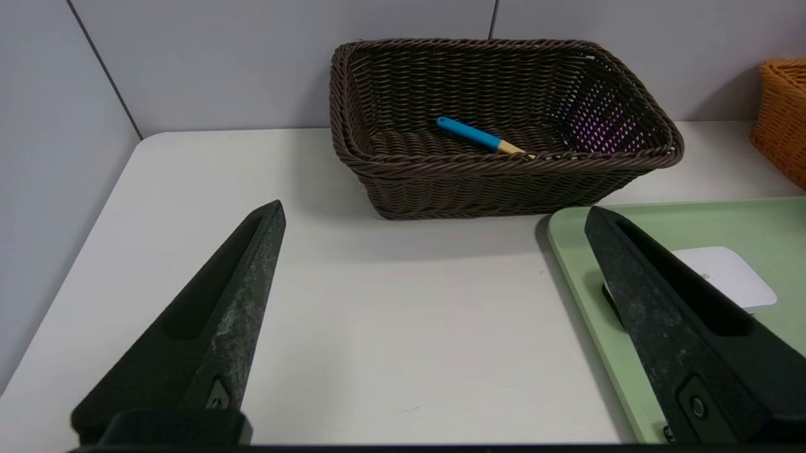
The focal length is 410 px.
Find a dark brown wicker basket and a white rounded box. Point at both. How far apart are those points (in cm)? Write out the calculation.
Dark brown wicker basket: pixel (504, 182), depth ≈ 34.5 cm
White rounded box: pixel (731, 273), depth ≈ 33.0 cm
Gap across the image ≈ 19.8 cm
Depth gap = 34.5 - 33.0 = 1.5 cm
Total distance = √(gap across the image² + depth gap²) = √(19.8² + 1.5²) = 19.9 cm
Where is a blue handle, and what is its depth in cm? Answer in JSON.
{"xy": [481, 136], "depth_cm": 44.8}
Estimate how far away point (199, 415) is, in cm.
5.9
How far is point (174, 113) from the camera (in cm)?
46.5
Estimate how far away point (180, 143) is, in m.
0.469
